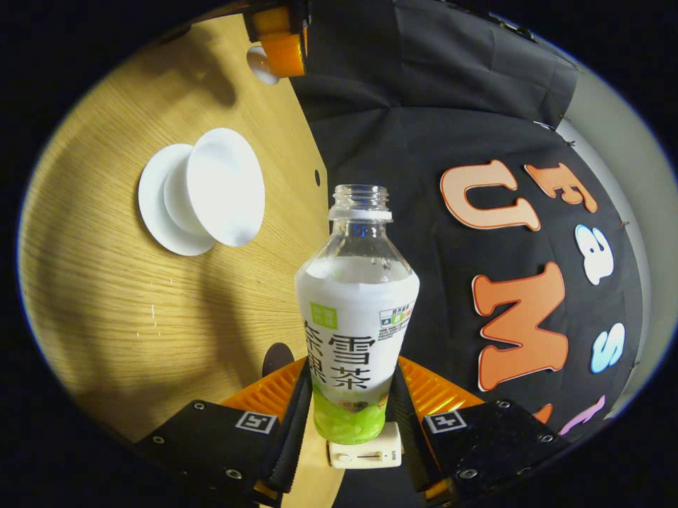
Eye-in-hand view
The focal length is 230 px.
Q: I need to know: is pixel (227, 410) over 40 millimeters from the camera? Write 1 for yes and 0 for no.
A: 1
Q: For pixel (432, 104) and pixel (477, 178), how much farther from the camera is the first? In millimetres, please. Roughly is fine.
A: 107
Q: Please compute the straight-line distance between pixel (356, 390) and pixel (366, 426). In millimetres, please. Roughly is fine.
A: 50
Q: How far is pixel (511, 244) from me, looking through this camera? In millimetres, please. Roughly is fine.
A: 492
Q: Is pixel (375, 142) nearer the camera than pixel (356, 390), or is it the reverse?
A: pixel (356, 390)
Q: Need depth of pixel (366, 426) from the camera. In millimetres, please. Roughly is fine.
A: 108
